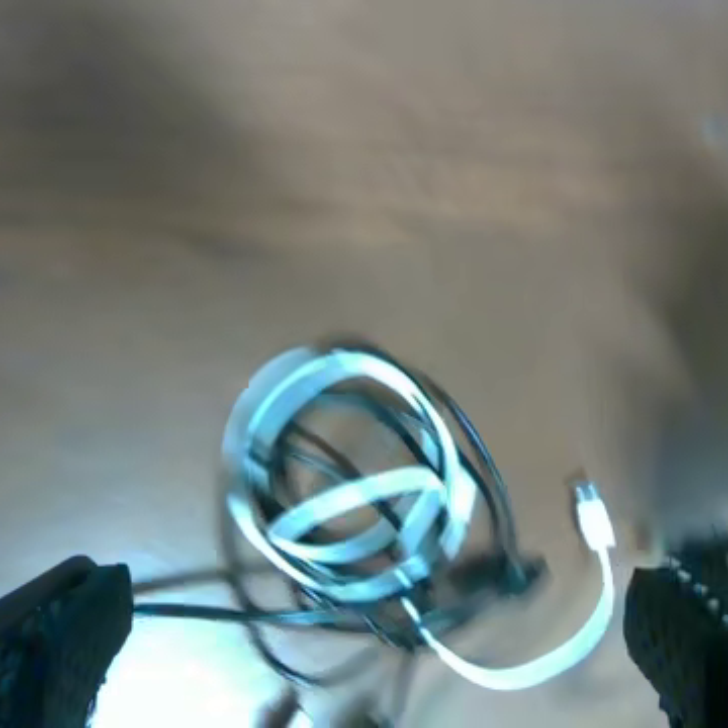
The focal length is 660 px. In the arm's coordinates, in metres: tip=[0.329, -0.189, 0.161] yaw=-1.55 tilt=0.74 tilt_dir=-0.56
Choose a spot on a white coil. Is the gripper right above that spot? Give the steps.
White coil: pixel (346, 476)
Where the gripper would land: (177, 511)
Offset right in the image ≈ 0.067 m
Offset up in the image ≈ 0.013 m
Image right, in the arm's axes = (cos(yaw), sin(yaw)) = (cos(-1.55), sin(-1.55)) = (0.021, -1.000)
Image up, in the arm's axes = (-sin(yaw), cos(yaw)) = (1.000, 0.021)
Move = offset right * image right + offset up * image up = 0.067 * (0.021, -1.000) + 0.013 * (1.000, 0.021) = (0.014, -0.067) m
New position = tip + move = (0.329, -0.189) + (0.014, -0.067) = (0.343, -0.256) m
Distance to move = sqrt(0.014^2 + (-0.067)^2) = 0.068 m
Lined up (within 0.02 m)? 0.068 >= 0.02, so no
